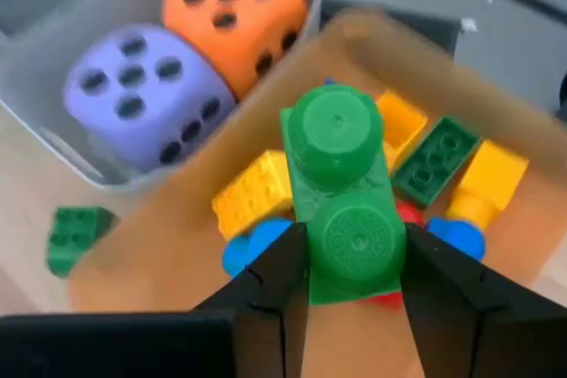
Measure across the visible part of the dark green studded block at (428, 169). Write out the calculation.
Actual size: about 6.4 cm
Endpoints: (405, 197), (464, 129)
Size in pixels = sqrt((464 - 405)^2 + (197 - 129)^2) = 90 px
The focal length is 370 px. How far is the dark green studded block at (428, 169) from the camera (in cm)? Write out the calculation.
Depth = focal length * actual size / size in pixels = 370 * 6.4 / 90 = 26.3 cm
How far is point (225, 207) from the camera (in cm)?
24.5
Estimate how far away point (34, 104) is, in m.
0.245
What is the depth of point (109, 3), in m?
0.264
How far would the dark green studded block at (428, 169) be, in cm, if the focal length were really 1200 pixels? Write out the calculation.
Depth = focal length * actual size / size in pixels = 1200 * 6.4 / 90 = 85.3 cm
